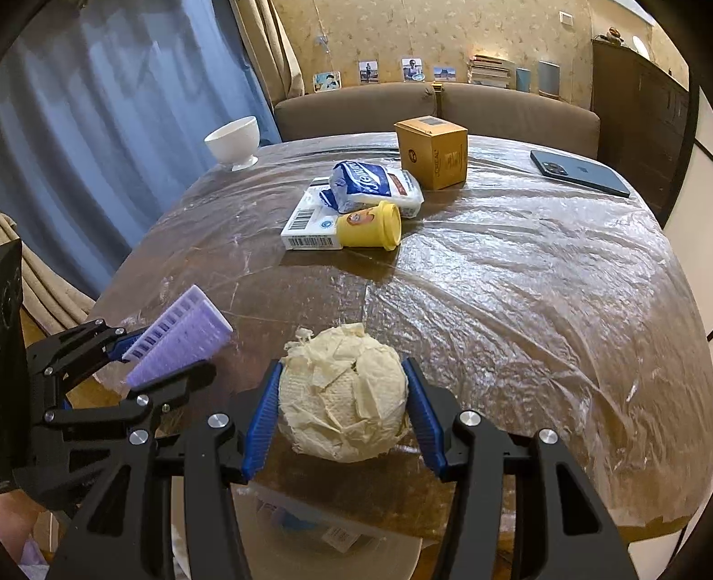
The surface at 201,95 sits 82.0 centimeters from the camera.
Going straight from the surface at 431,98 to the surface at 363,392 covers 147.1 centimeters.
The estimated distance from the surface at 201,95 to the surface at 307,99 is 61.2 centimeters.
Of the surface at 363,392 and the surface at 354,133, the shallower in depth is the surface at 363,392.
